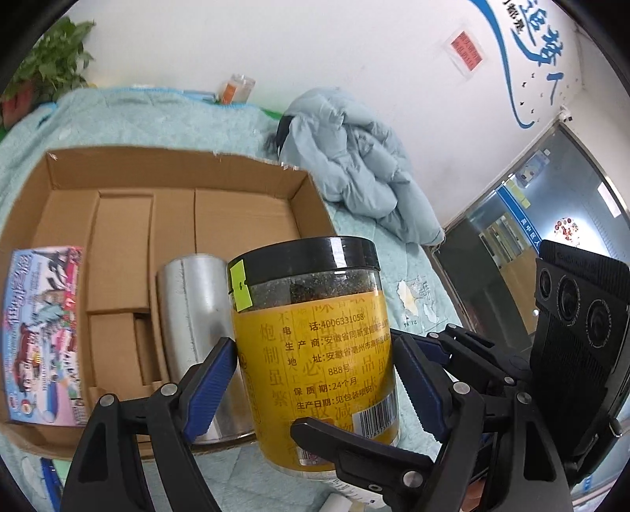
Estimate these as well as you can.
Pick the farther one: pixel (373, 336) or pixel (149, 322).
Pixel (149, 322)
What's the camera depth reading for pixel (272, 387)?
111mm
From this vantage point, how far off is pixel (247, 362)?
121mm
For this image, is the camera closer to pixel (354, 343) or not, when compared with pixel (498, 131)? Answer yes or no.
Yes
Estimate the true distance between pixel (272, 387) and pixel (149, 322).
199mm
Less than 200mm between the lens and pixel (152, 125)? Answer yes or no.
No
